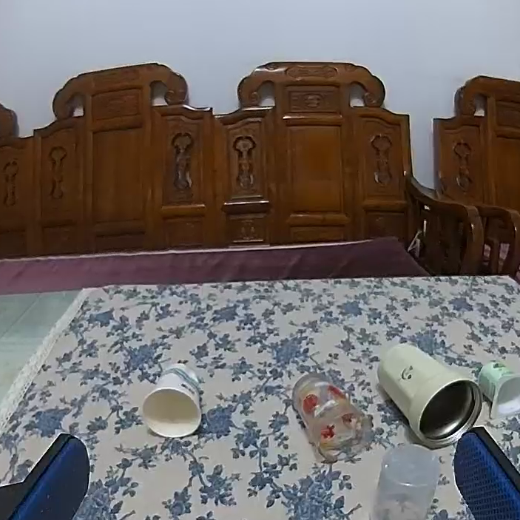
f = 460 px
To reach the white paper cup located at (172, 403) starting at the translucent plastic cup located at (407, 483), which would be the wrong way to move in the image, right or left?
right

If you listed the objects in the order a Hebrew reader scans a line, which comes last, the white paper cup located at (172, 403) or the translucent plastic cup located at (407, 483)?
the white paper cup

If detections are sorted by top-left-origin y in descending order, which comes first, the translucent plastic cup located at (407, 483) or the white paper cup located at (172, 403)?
the translucent plastic cup

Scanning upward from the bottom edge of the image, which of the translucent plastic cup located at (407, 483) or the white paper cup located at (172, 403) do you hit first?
the translucent plastic cup

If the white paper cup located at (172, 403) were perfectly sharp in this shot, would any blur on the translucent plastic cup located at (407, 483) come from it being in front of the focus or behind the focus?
in front of the focus

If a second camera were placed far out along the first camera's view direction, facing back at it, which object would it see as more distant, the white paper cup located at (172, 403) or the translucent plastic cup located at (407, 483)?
the translucent plastic cup

